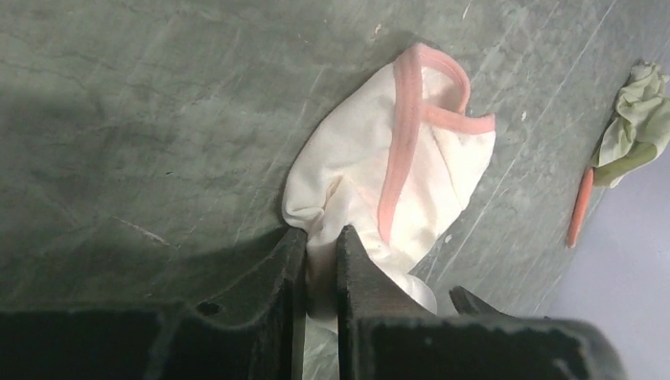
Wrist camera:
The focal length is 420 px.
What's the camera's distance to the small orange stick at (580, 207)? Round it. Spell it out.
nineteen inches
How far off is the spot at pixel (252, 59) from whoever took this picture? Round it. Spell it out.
four inches
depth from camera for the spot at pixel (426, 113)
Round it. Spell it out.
six inches
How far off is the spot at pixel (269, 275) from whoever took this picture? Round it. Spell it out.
four inches
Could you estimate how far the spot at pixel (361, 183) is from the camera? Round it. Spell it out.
six inches
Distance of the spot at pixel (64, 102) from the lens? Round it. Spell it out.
three inches
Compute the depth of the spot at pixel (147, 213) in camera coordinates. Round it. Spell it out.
four inches
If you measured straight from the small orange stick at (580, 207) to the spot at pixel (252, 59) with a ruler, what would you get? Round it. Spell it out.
twenty inches
